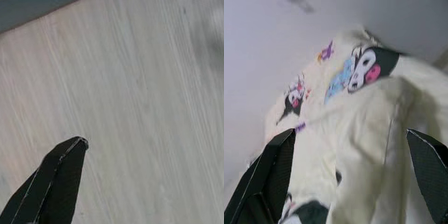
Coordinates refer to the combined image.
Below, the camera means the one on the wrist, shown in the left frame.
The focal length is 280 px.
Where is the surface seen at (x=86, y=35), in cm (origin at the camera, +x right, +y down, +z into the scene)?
(-5.1, -15.6, 58.0)

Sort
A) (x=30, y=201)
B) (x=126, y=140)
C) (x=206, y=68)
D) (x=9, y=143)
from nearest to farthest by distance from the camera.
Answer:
(x=30, y=201) < (x=206, y=68) < (x=126, y=140) < (x=9, y=143)

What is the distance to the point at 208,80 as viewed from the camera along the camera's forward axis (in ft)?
1.613

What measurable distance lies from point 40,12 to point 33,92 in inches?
8.08

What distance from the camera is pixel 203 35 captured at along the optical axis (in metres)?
0.472

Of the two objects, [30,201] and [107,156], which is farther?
[107,156]

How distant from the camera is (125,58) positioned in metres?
0.554

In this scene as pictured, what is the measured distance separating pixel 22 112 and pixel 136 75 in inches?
13.30

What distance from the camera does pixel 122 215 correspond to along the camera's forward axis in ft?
2.203

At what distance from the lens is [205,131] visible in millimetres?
520

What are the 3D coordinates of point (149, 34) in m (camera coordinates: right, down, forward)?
(0.071, -0.145, 0.516)

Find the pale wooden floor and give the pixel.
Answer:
[153,92]

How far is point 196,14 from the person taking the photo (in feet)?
1.528

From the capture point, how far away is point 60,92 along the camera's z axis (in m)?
0.659

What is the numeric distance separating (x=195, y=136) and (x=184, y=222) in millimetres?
202

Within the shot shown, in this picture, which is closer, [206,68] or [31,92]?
[206,68]

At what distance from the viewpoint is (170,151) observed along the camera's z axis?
0.568 metres

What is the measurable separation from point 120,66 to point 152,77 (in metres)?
0.070
